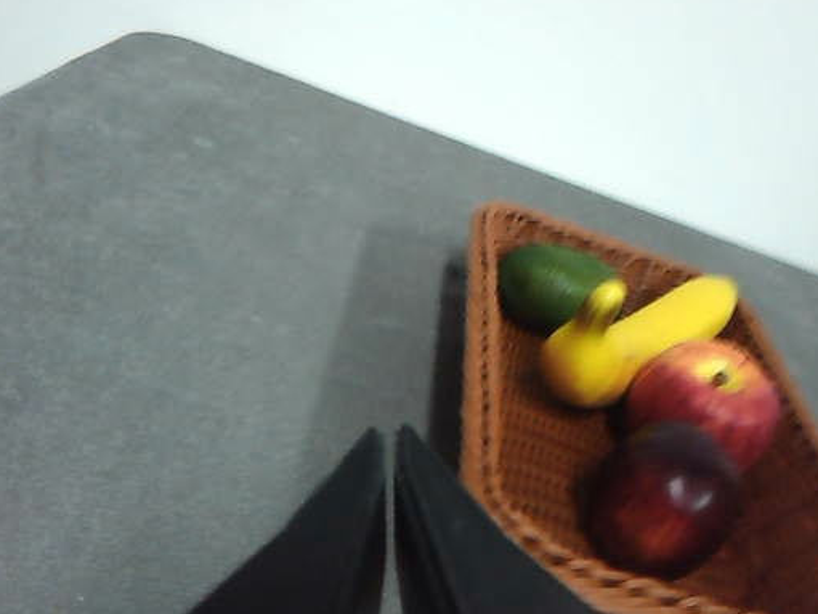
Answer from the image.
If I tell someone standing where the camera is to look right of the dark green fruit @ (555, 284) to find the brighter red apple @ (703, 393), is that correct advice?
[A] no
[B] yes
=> B
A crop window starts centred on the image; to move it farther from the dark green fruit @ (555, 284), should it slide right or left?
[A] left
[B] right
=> A
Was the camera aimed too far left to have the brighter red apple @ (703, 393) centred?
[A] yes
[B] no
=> A
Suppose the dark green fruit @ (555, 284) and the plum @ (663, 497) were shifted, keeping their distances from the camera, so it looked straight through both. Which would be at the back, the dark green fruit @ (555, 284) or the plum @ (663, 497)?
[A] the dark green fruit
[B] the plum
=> A
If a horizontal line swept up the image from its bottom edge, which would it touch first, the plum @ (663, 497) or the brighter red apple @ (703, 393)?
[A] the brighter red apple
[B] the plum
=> B
